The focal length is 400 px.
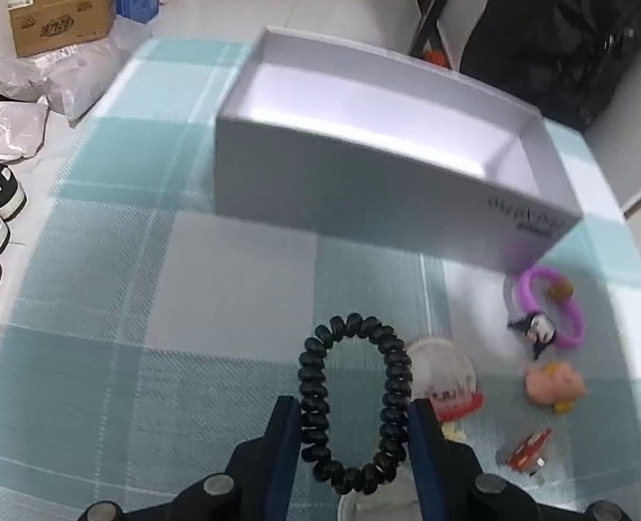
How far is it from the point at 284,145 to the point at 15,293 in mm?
146

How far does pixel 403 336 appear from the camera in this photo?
0.595 feet

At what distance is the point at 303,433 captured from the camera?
11.2 centimetres

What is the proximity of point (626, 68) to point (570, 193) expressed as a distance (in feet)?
1.35

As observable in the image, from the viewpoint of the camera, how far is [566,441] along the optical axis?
16.4 cm

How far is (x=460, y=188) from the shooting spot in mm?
166

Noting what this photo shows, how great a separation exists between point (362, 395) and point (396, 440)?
1.91 inches

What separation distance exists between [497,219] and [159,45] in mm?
293

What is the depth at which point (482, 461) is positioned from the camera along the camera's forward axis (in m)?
0.15

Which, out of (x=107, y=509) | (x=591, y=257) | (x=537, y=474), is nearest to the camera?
(x=107, y=509)

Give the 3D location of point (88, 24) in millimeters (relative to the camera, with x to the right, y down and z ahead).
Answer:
(-582, -608, 724)

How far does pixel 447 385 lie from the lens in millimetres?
167

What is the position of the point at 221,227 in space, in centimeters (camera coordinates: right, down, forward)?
(-4.9, -1.7, 19.4)

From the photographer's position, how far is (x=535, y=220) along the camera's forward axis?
0.17m

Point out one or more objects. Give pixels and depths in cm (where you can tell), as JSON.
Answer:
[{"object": "black charm", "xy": [540, 331], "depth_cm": 17.9}, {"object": "open white box", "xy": [385, 136], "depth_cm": 25.6}, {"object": "black coil hair tie", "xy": [355, 402]}, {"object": "tabletop", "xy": [198, 289], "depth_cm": 17.3}]

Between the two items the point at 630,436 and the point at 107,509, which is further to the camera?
the point at 630,436

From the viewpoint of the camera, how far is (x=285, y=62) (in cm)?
21.8

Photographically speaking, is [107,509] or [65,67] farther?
[65,67]
